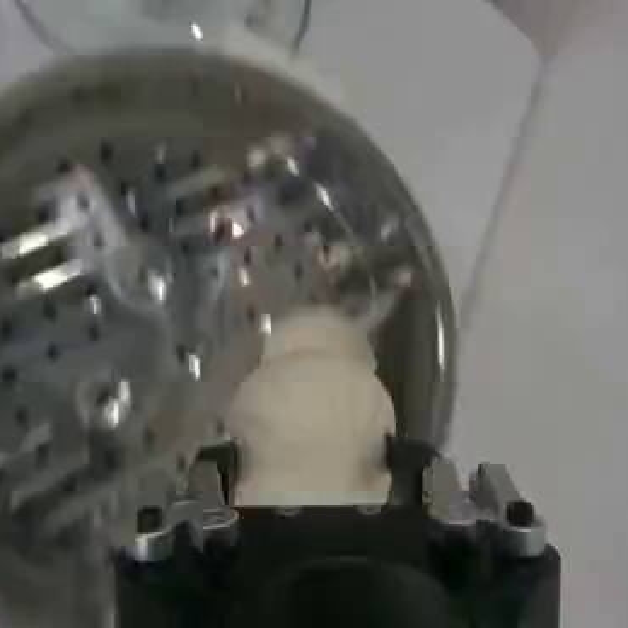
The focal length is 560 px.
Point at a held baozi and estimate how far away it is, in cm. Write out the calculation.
Pixel: (311, 410)
Opposite edges: (231, 407), (393, 407)
Span in pixels = 393 − 231 = 162 px
Physical span ≈ 6.0 cm
Distance = focal length × physical span / span in pixels = 560 × 6.0 / 162 = 20.7 cm
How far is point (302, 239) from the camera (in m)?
0.363
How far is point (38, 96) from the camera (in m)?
0.279
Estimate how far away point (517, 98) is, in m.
0.650
